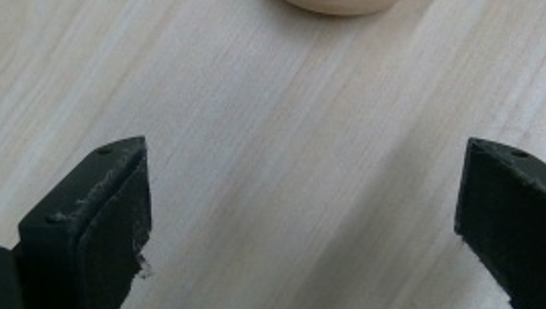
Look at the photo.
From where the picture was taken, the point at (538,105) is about 13 centimetres away.
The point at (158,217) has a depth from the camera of 13 centimetres.
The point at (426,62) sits 13 centimetres from the camera.
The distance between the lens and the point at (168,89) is 14 centimetres.
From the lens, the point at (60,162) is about 14 centimetres away.
